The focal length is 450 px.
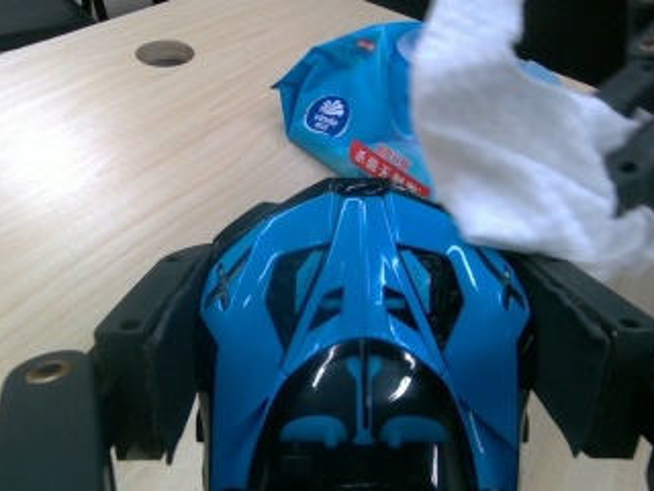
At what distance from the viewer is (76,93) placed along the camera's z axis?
32.8 centimetres

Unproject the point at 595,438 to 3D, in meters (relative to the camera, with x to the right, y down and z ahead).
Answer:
(0.042, 0.030, 0.069)

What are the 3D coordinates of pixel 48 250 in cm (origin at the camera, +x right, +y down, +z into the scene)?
(-14.9, 0.3, 23.2)

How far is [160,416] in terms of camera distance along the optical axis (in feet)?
0.224

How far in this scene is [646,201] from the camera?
0.097 m

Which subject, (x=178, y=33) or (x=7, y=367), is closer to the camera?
(x=7, y=367)

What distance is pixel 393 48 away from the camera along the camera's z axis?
26.4 centimetres

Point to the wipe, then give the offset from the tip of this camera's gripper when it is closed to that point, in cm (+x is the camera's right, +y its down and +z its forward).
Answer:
(514, 144), offset (2.7, -2.6, -3.4)

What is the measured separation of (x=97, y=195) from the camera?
26.2 centimetres

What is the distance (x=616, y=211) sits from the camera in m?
0.086

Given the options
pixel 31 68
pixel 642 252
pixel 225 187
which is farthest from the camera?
pixel 31 68

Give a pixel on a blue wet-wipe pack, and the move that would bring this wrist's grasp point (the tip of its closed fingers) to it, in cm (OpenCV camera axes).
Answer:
(346, 113), offset (0.6, -9.2, 17.0)

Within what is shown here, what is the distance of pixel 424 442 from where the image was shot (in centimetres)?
7.1

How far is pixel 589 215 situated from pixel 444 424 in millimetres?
45

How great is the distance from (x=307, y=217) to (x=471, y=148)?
0.032m

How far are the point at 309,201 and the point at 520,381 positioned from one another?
50 millimetres

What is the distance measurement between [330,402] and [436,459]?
0.019m

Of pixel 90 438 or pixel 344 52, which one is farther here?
pixel 344 52

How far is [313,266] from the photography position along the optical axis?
0.260 ft
